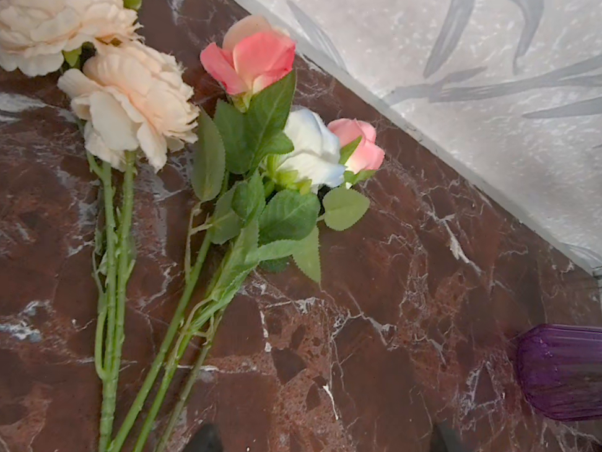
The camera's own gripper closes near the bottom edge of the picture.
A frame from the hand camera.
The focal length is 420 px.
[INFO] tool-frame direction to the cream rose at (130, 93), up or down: Up
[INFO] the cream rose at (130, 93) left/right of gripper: Left
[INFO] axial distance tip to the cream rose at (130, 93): 7.2 inches
